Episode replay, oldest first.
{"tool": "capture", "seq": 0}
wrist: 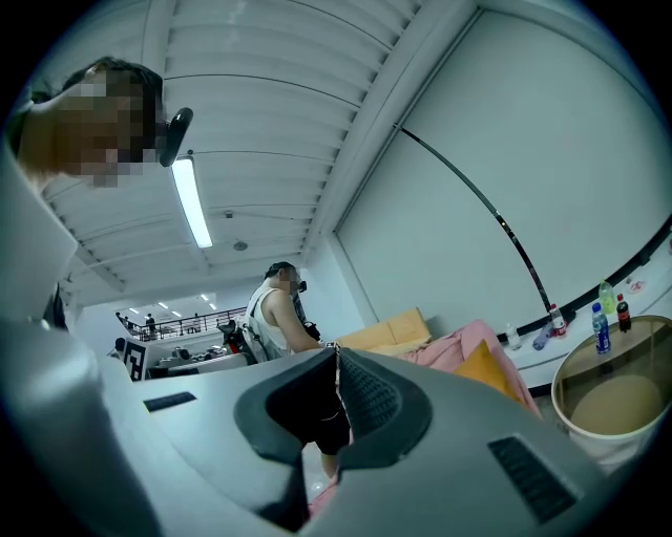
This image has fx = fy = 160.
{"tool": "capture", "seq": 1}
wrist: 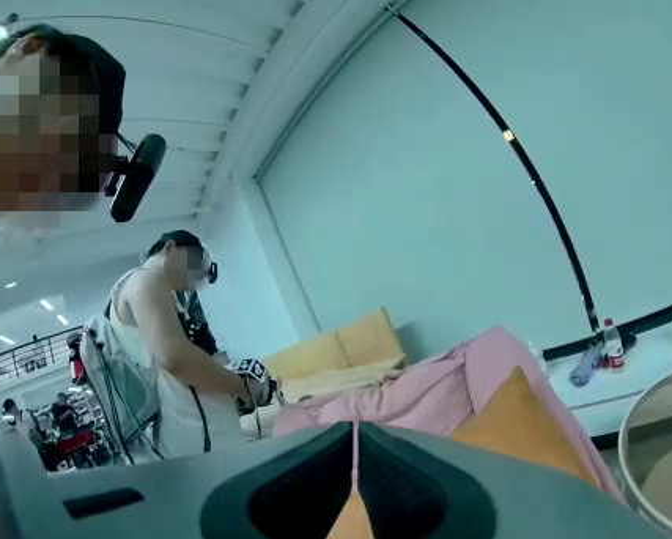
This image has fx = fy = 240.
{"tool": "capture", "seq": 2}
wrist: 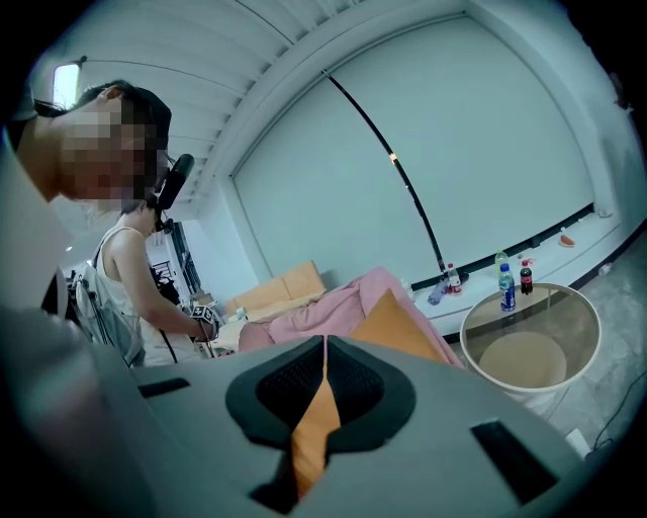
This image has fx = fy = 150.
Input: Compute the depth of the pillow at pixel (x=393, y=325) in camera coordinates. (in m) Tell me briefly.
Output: The pillow at pixel (x=393, y=325) sits about 0.31 meters away.
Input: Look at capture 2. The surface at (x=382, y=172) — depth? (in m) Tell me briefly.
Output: Close to 1.02 meters.
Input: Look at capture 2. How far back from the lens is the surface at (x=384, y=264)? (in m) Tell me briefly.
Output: 1.20 meters from the camera.
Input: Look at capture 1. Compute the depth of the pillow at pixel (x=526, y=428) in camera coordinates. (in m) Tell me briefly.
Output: About 0.21 meters.
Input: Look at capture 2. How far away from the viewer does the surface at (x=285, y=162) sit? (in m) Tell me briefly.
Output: Depth: 1.40 meters.
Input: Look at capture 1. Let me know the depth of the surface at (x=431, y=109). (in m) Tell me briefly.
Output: Close to 1.10 meters.
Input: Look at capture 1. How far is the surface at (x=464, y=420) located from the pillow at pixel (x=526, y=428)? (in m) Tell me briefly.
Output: Around 0.22 meters, point to point.
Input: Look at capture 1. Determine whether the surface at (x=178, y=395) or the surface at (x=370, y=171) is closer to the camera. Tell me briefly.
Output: The closer one is the surface at (x=178, y=395).
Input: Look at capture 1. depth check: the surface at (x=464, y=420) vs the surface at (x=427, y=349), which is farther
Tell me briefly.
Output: That would be the surface at (x=427, y=349).
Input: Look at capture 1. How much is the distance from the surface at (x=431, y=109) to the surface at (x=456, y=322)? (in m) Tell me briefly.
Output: roughly 1.14 meters
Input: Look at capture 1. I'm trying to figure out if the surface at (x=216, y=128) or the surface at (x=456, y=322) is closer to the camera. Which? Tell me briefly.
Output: The surface at (x=456, y=322) is closer.
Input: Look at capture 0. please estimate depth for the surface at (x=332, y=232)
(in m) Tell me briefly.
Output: It's about 2.68 meters away.
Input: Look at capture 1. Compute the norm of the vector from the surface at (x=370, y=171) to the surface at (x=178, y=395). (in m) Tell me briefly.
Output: Around 1.44 meters.
